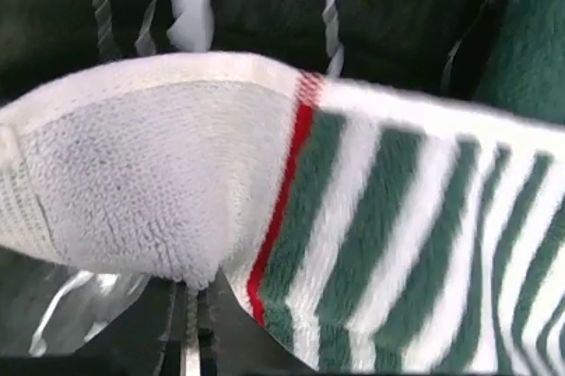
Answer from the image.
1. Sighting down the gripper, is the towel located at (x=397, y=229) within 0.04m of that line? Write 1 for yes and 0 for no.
0
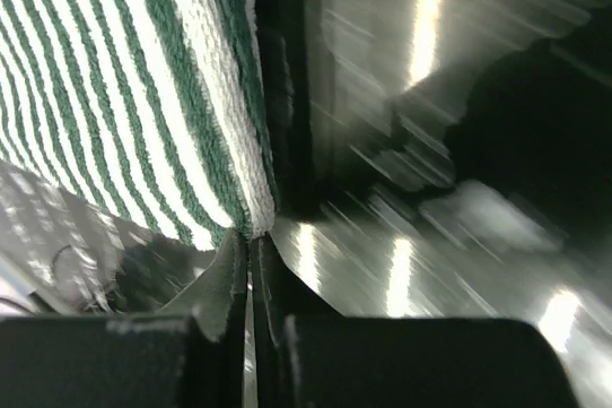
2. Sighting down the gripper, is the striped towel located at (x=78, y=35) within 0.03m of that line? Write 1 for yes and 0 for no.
0
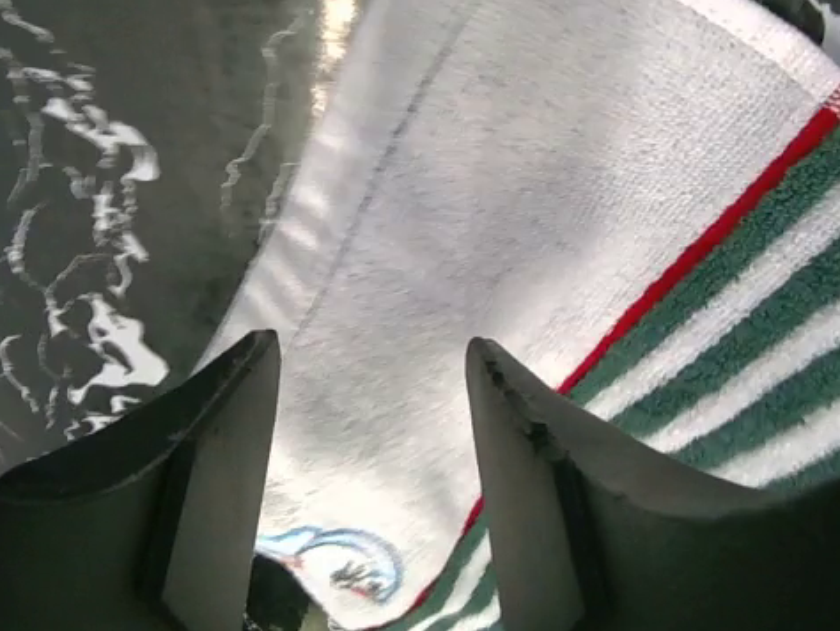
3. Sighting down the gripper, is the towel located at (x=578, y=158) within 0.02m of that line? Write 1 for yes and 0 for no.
0
